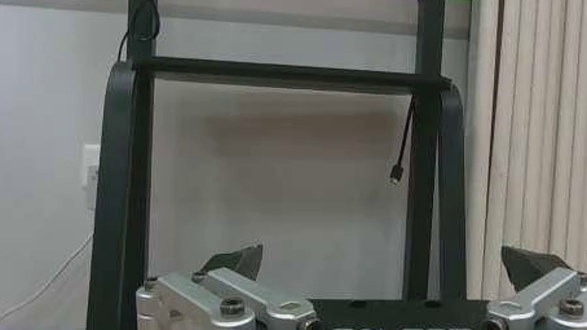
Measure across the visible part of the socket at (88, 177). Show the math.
Actual size ~ 12.5 cm
Opposite edges: (86, 208), (92, 144)
Size in pixels = sqrt((92 - 86)**2 + (208 - 144)**2) = 64 px
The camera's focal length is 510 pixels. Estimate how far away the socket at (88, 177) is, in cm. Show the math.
Distance = focal length * actual size / size in pixels = 510 * 12.5 / 64 = 99.6 cm
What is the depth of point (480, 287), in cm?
95.9
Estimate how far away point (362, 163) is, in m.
1.059
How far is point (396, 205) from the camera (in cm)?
107.7
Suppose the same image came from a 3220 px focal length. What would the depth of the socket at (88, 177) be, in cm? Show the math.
Distance = focal length * actual size / size in pixels = 3220 * 12.5 / 64 = 628.9 cm
